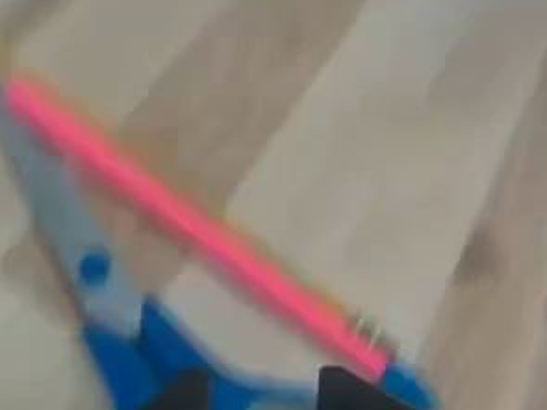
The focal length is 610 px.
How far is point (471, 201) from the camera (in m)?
0.251
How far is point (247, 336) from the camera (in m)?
0.199
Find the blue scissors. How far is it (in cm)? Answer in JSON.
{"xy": [143, 349], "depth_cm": 18.0}
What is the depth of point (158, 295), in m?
0.193
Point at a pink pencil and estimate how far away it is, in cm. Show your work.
Pixel: (301, 307)
Opposite edges: (5, 85), (431, 408)
Apparent size = √((431 - 5)² + (408 - 85)²) = 535 px
True size ≈ 18.1 cm
Distance from the camera = focal length × true size / apparent size = 610 × 18.1 / 535 = 20.6 cm
